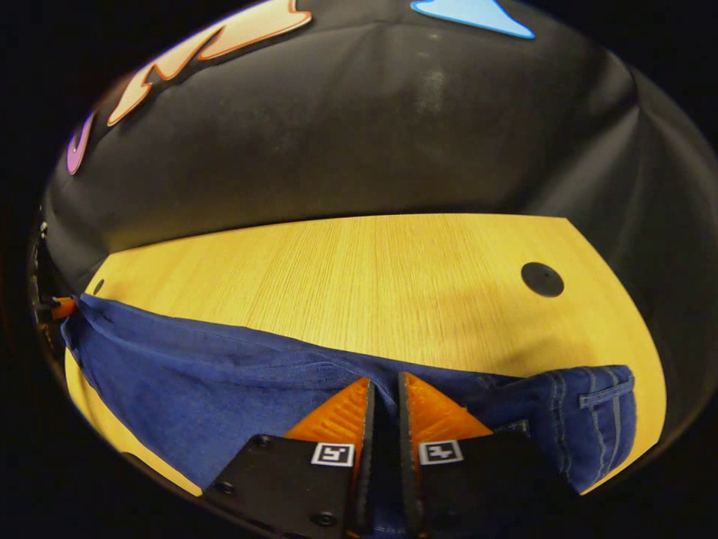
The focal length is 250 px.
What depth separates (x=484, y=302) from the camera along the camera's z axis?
20.8 centimetres

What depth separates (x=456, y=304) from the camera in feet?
0.697

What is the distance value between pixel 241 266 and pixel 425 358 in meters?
0.255

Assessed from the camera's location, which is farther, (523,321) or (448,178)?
(448,178)

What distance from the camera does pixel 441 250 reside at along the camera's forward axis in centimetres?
27.5

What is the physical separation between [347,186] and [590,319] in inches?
14.41

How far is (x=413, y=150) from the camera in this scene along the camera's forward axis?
27.8 cm

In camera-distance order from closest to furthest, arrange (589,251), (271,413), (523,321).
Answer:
(271,413) → (523,321) → (589,251)

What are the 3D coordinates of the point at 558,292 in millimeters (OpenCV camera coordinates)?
(221, 28, 199)

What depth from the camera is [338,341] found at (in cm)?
19.8

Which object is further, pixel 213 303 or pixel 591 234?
pixel 591 234

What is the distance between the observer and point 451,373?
0.507 ft

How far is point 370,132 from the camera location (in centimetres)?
26.1

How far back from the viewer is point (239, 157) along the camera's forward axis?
274 millimetres

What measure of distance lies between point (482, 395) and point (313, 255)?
0.246 metres

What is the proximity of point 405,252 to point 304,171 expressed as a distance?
0.613 feet

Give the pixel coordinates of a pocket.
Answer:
[603,404]

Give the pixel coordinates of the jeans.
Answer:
(195, 382)

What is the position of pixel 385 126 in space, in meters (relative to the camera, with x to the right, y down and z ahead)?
(0.026, -0.206, 0.252)
